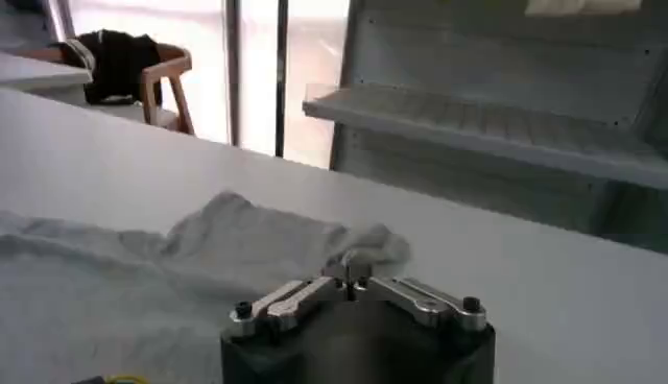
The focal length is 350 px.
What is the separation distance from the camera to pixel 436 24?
1083 mm

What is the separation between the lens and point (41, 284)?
0.201 metres

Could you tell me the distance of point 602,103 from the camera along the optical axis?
100.5 cm

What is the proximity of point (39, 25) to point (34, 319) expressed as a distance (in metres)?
2.633

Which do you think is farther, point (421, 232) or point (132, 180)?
point (132, 180)

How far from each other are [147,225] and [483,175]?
3.695ft

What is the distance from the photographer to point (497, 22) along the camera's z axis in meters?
1.022

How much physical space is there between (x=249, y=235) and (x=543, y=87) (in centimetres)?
110.1

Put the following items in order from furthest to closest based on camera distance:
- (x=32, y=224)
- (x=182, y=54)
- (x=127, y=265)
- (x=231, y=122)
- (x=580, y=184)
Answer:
(x=231, y=122) > (x=182, y=54) > (x=580, y=184) > (x=32, y=224) > (x=127, y=265)

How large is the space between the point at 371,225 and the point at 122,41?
1822 millimetres

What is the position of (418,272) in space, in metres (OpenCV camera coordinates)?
(0.057, 0.053, 0.247)

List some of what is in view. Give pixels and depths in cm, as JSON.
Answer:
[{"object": "shirt", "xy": [262, 248], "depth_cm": 25.3}]

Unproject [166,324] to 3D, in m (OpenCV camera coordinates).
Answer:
(-0.093, 0.068, 0.186)

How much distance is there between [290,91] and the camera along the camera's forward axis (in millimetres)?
1609

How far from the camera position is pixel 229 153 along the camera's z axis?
0.414 meters

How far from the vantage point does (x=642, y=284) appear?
0.261 metres

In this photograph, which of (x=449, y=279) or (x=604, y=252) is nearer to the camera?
(x=449, y=279)

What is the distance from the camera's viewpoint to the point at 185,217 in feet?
0.922
